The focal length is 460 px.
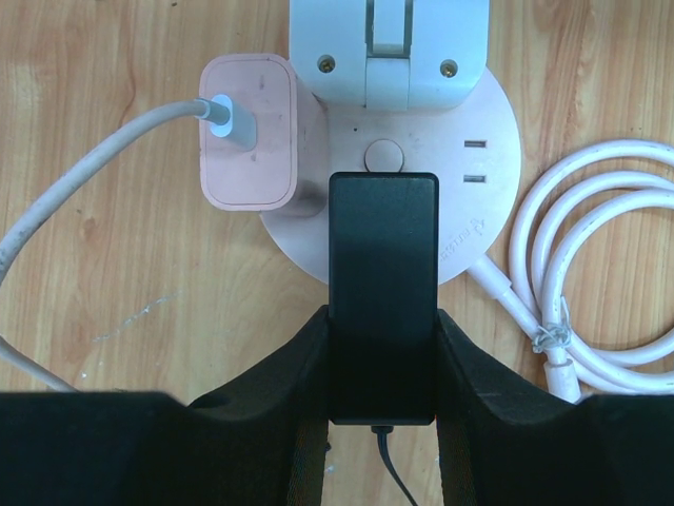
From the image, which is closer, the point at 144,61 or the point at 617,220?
the point at 617,220

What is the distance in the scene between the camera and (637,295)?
0.602 ft

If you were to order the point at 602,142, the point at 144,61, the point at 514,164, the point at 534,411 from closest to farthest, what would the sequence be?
the point at 534,411
the point at 514,164
the point at 602,142
the point at 144,61

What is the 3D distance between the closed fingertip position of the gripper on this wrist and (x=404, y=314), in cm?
2.6

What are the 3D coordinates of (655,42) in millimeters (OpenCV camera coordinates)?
(137, -91, 181)

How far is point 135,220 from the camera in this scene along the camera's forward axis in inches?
8.11

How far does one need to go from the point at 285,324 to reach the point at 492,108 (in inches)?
4.75

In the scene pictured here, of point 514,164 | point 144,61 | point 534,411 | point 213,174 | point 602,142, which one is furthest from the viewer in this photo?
point 144,61

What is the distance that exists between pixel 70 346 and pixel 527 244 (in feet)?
0.668

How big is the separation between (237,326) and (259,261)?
29 millimetres

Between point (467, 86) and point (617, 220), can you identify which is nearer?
point (467, 86)

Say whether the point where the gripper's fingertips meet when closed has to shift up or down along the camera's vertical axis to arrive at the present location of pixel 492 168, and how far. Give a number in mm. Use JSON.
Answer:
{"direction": "up", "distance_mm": 51}

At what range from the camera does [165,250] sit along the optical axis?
205mm

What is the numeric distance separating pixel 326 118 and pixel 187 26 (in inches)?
3.46

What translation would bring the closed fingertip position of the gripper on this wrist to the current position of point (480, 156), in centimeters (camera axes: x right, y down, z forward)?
(3.6, -5.5, 1.3)

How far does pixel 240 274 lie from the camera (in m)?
0.202

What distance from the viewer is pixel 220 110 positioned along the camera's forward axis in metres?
0.110

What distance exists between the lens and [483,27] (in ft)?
0.453

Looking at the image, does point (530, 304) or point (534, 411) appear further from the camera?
point (530, 304)

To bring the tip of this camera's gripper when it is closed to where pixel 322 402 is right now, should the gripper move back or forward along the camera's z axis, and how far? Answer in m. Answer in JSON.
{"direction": "back", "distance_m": 0.035}

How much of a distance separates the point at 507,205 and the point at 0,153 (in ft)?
0.701

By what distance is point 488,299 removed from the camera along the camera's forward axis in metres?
0.190

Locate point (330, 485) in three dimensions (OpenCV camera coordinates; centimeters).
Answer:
(-0.3, 10.2, 19.9)

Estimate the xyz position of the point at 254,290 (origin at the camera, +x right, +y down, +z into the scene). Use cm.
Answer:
(-3.5, 1.6, 20.1)

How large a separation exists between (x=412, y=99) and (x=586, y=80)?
0.296 feet

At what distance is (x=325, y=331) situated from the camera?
120 millimetres

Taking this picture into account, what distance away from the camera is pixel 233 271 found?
7.95 inches
